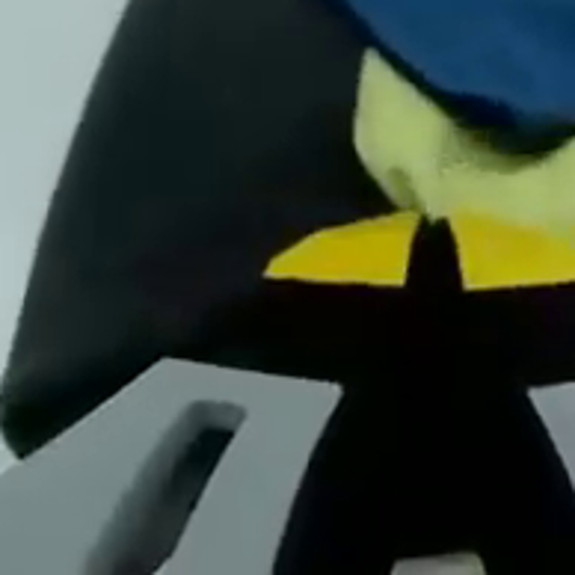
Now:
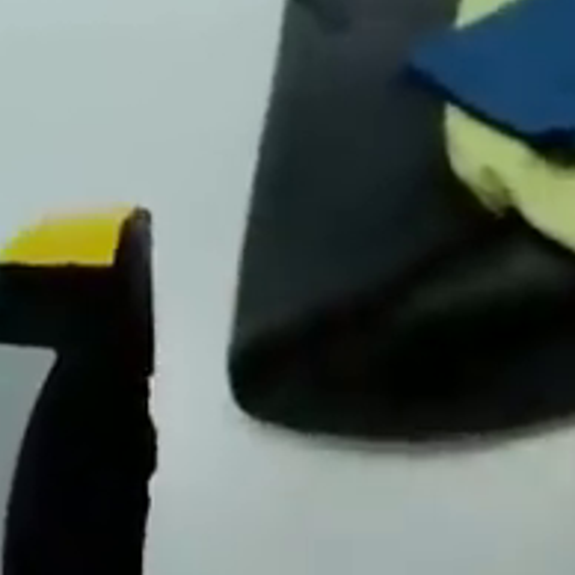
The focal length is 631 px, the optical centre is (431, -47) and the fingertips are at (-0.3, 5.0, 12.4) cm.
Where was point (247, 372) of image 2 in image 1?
[20, 423]
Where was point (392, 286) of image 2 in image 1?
[225, 323]
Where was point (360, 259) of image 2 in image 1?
[186, 281]
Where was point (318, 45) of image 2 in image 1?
out of view
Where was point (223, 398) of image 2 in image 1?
out of view
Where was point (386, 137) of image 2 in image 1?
[269, 89]
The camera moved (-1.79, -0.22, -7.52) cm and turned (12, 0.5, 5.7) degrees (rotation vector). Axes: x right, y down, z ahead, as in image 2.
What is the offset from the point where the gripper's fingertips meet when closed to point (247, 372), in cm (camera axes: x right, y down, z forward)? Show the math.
Same point in image 1: (20, 423)
Lens distortion: too large to triangulate
Depth ≈ 13.7 cm
Right of the camera ≈ -4.9 cm
Down from the camera ≈ 11.3 cm
From the fingertips = (right, down, depth) - fingertips = (-4.9, 11.3, 13.7) - (-0.3, 5.0, 12.4) = (-4.6, 6.3, 1.3) cm
Between the fingers? no
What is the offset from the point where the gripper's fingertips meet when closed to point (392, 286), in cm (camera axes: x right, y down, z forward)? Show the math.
Same point in image 1: (225, 323)
Lens distortion: noticeable, but triangulation still works here
Corrected for the turn = (225, 323) rotated by (-12, -0.5, -5.7) degrees = (235, 554)
Parallax in y = 554 - 286 = 268 px
Pixels from centre = 554 - (-47) = 601 px
Depth = (focal length * move down - pixels from centre * move ahead) / parallax = (631 * (-0.22) - 601 * (-7.52)) / 268 = (-138.82 - (-4519.52)) / 268 = 4380.7 / 268 = 16.3 cm
Right of the camera ≈ -1.1 cm
Down from the camera ≈ 9.6 cm
From the fingertips = (right, down, depth) - fingertips = (-1.1, 9.6, 16.3) - (-0.3, 5.0, 12.4) = (-0.8, 4.6, 3.9) cm
Between the fingers? no
